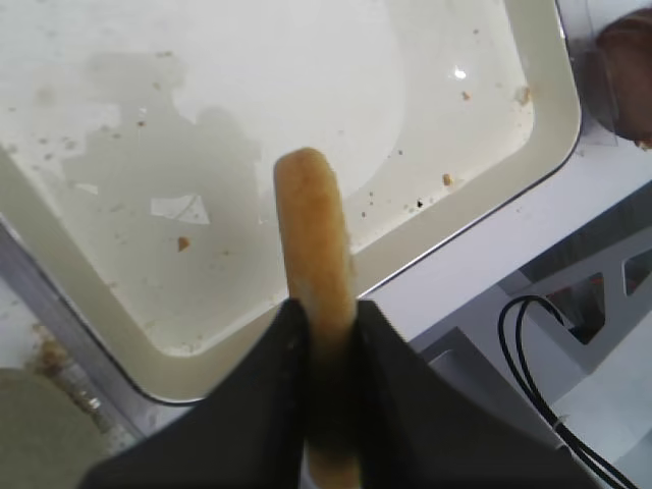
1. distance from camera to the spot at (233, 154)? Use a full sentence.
From the lens, the spot at (233, 154) is about 22.8 centimetres away.
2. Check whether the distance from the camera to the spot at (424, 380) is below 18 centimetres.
Yep
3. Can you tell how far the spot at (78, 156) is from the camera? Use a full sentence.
From the lens, the spot at (78, 156) is about 20.8 centimetres away.
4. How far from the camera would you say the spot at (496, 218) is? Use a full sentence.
Measured from the camera, the spot at (496, 218) is 28.9 centimetres away.
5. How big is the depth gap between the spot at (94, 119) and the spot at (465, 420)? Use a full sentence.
The depth of the spot at (94, 119) exceeds that of the spot at (465, 420) by 13.8 centimetres.
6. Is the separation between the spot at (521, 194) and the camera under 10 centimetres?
Nope
